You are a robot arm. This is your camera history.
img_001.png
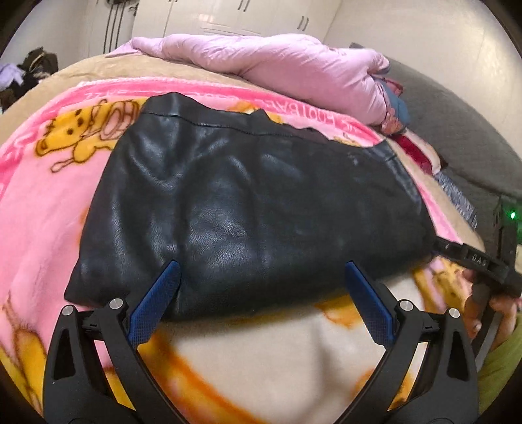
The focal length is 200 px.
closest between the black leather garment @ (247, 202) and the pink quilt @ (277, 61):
The black leather garment
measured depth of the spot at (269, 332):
0.13 m
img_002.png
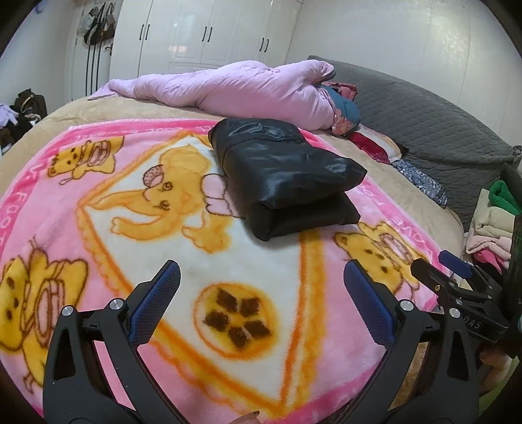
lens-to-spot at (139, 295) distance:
0.07 m
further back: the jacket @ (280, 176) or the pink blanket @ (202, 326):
The jacket
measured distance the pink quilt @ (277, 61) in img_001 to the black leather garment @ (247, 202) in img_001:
0.69 m
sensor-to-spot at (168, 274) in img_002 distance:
0.09 m
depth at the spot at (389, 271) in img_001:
0.18 m
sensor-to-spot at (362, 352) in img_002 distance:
0.17 m
